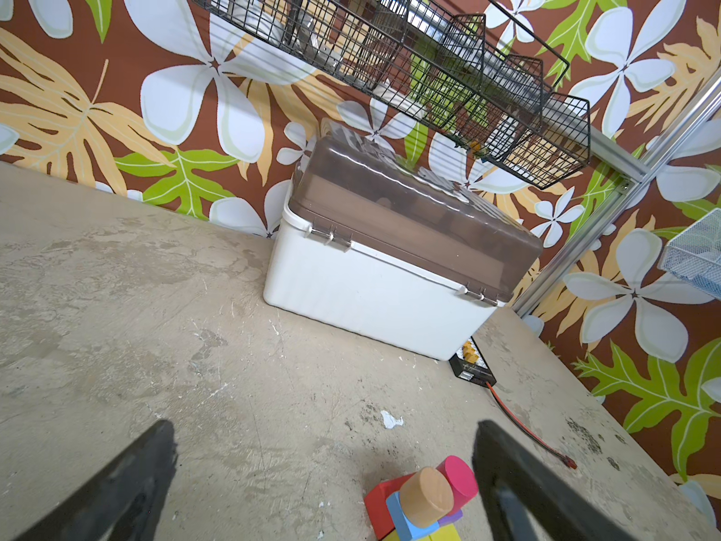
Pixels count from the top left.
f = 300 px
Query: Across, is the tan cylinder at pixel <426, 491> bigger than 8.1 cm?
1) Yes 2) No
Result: 2
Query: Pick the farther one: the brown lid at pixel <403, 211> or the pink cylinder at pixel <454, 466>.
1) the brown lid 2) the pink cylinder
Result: 1
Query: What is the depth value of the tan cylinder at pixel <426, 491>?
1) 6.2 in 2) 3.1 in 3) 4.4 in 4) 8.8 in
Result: 4
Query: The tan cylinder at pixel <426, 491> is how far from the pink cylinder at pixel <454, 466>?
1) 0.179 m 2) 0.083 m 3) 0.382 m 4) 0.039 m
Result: 4
